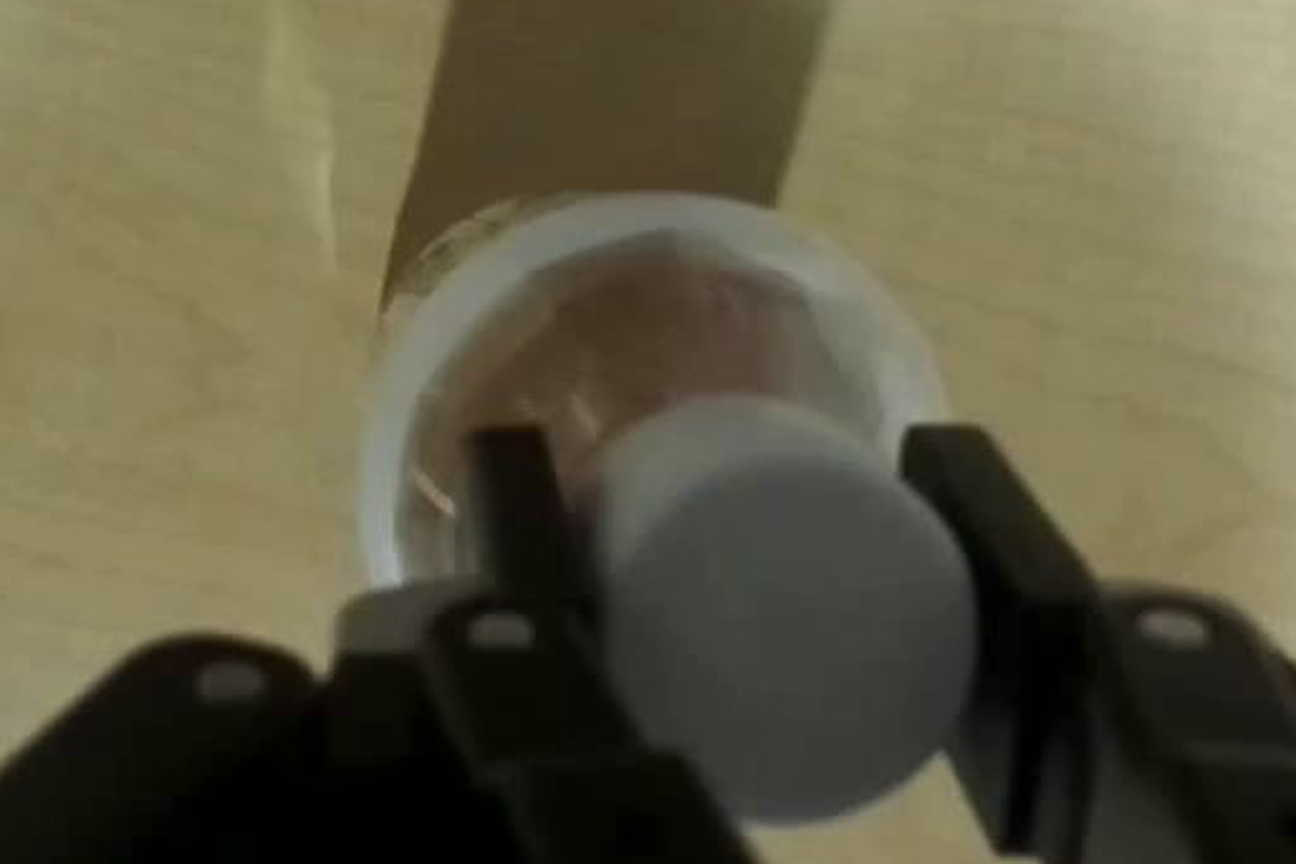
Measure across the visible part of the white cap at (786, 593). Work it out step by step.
True size ≈ 3.4 cm
Endpoints: (773, 400), (803, 818)
Apparent size = √((803 − 773)² + (818 − 400)²) = 419 px
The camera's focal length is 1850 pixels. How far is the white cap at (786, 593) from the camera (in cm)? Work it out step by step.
Depth = focal length × true size ÷ apparent size = 1850 × 3.4 ÷ 419 = 15.0 cm
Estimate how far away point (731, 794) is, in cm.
14.5
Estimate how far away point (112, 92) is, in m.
0.344
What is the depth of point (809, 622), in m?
0.148
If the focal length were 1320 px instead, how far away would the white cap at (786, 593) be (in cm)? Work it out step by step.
Depth = focal length × true size ÷ apparent size = 1320 × 3.4 ÷ 419 = 10.7 cm
